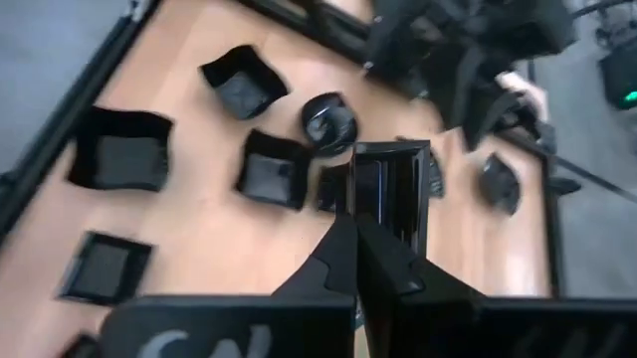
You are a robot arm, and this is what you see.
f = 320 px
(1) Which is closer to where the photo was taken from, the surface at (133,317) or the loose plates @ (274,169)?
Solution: Pretty sure it's the surface at (133,317).
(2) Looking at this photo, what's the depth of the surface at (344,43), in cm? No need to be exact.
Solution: 50 cm.
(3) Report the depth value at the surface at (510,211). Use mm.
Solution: About 526 mm from the camera.
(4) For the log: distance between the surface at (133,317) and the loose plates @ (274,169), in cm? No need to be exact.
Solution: I'd say 37 cm.
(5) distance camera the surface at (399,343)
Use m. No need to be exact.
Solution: About 0.06 m from the camera.
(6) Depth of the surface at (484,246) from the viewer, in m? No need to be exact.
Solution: Maybe 0.51 m.
